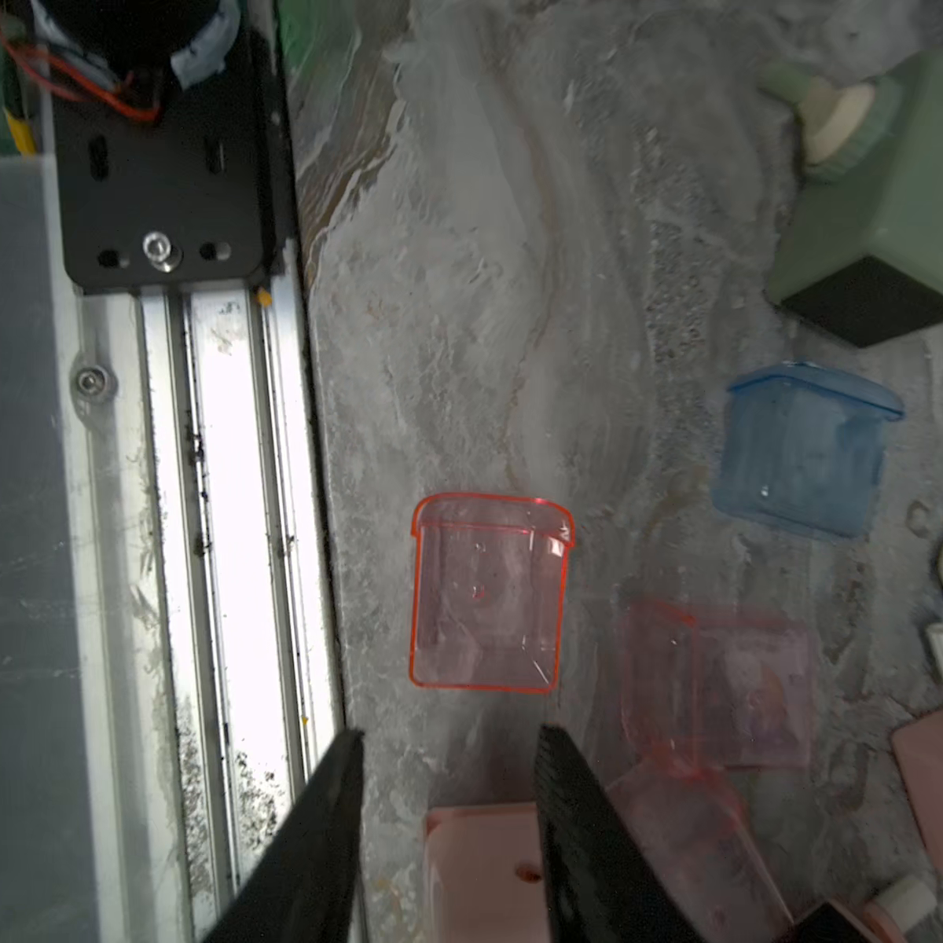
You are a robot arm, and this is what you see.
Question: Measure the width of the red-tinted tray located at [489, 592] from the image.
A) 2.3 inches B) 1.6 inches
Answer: A)

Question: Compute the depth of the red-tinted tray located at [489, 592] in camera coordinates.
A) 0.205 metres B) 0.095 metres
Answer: A)

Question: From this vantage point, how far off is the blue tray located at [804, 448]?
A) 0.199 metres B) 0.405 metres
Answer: A)

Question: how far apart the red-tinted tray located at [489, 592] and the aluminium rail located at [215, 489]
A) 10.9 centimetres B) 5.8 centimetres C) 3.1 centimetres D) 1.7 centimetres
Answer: A)

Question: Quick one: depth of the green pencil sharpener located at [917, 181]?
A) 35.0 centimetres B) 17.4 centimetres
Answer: B)

